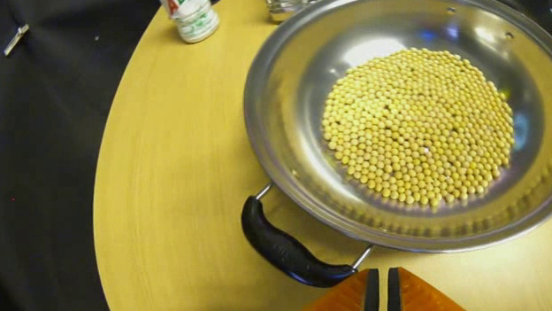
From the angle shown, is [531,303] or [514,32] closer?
[531,303]

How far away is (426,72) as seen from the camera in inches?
9.03

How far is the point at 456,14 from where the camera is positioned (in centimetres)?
20.4

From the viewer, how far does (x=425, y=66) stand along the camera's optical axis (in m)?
0.23

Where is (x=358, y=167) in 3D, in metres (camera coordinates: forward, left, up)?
(0.210, -0.063, -0.011)

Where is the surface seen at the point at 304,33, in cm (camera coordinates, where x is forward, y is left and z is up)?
(23.4, -1.9, 12.4)

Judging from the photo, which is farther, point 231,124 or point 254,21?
point 254,21

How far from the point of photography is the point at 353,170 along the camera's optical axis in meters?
0.21

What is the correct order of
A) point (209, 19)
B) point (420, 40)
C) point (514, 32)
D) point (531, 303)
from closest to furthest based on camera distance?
point (531, 303), point (514, 32), point (420, 40), point (209, 19)

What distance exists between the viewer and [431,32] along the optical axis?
230 millimetres

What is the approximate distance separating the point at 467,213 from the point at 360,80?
16.6cm

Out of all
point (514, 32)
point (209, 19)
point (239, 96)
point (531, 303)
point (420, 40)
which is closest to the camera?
point (531, 303)

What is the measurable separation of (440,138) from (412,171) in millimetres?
41

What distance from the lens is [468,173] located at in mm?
177

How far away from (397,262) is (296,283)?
0.08 metres

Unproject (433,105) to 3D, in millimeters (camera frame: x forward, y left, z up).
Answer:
(213, -134, 50)

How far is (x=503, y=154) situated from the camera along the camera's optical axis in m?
0.17

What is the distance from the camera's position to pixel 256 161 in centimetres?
25.8

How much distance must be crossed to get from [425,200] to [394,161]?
43 millimetres

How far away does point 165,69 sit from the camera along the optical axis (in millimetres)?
380

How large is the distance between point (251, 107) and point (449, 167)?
0.16 metres

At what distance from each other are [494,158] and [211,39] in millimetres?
399

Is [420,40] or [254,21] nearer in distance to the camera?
[420,40]
